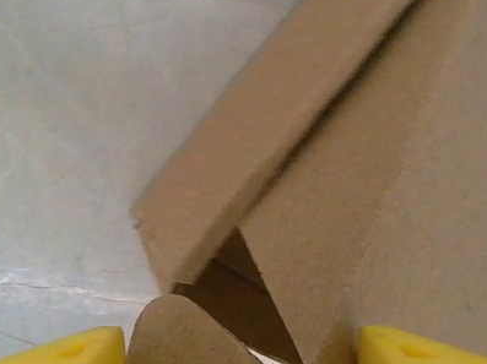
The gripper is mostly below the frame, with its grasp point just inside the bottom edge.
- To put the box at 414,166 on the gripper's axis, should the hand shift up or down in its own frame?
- up
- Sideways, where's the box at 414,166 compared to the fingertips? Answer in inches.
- right: 1.5 inches
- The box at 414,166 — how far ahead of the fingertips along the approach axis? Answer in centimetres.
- 2.6 centimetres
